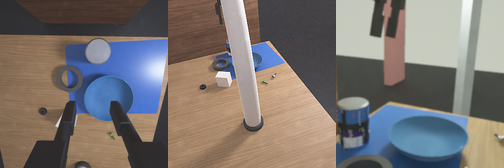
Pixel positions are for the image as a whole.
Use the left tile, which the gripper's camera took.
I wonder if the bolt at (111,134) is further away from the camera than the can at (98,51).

Yes

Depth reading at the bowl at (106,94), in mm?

401

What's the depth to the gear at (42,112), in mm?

444

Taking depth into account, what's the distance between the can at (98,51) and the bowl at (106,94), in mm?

203

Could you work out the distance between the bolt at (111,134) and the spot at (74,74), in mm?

332

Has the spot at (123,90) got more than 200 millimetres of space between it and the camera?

Yes

